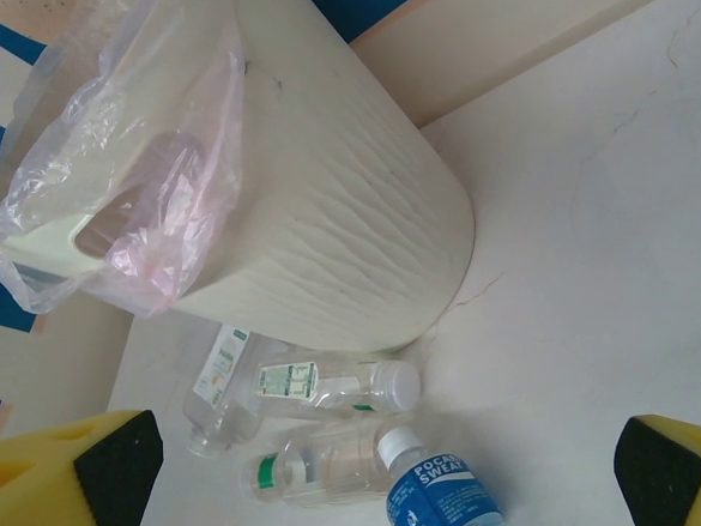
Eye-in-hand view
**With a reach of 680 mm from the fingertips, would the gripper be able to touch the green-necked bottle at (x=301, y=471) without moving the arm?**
yes

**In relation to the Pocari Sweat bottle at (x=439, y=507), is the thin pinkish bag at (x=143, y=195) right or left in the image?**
left

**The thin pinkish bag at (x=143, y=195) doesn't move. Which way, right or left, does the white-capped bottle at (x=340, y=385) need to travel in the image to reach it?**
left

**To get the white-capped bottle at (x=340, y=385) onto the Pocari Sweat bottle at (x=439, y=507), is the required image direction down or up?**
down

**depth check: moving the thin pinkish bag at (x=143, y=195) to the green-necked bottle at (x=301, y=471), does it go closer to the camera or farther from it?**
farther

